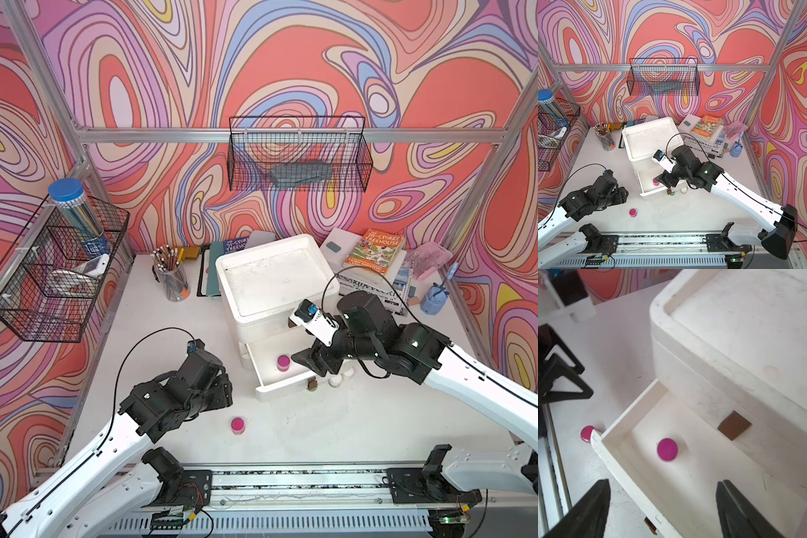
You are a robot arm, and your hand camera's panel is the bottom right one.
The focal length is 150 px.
[INFO] fingertip move to the white plastic drawer chest at (x=784, y=338) (cm): right by 11.9; up by 7.4; forward by 10.4
[INFO] fingertip advance needed to reach the square brown handle at (x=734, y=424) (cm): 7.5
[INFO] the square brown handle at (x=734, y=424) lateral offset from jaws (cm): right by 7.2
